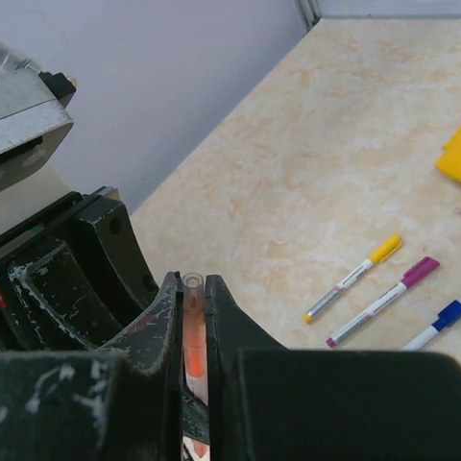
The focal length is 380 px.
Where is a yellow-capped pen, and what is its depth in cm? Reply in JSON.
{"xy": [389, 247], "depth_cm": 41.4}
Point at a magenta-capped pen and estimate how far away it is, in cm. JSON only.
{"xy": [427, 264], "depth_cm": 38.1}
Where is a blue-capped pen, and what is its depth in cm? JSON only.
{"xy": [455, 309], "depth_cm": 34.3}
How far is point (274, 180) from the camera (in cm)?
58.3
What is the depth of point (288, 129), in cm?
63.2
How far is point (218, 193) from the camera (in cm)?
63.5
